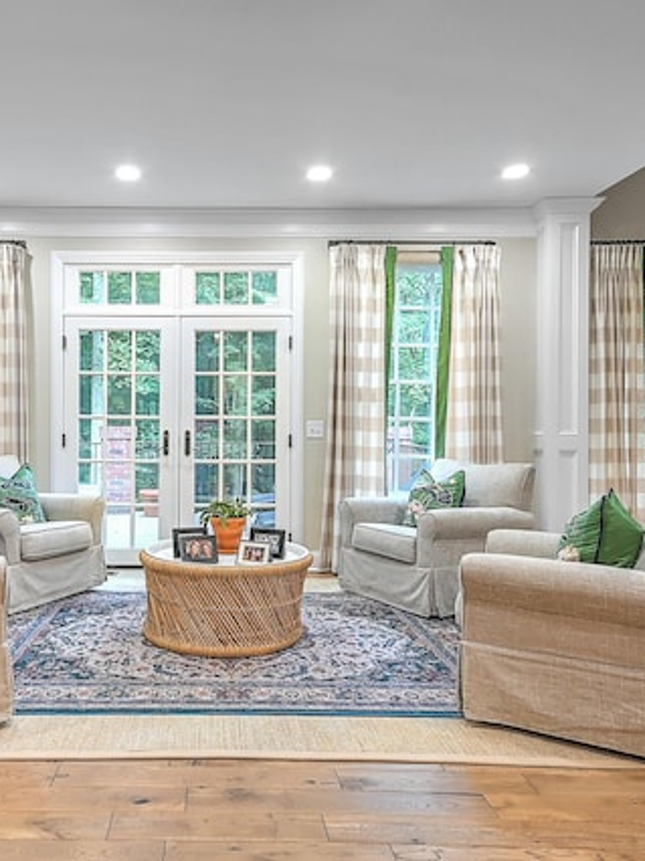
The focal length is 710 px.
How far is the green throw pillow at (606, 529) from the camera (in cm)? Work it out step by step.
Edges: (562, 535), (644, 535)
Physical size: about 30.4 cm
Size in the image = 644 - 562 = 82 px
Depth = focal length * physical size / size in the image = 710 * 30.4 / 82 = 263.2 cm
